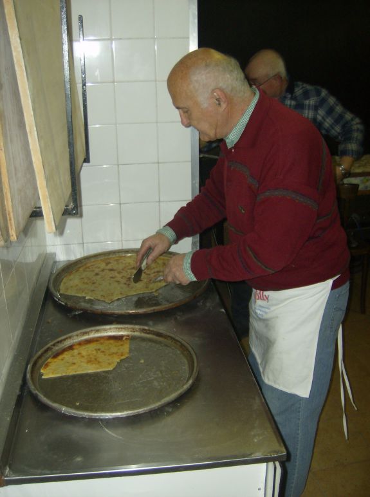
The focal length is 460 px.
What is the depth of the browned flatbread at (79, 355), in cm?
124.0
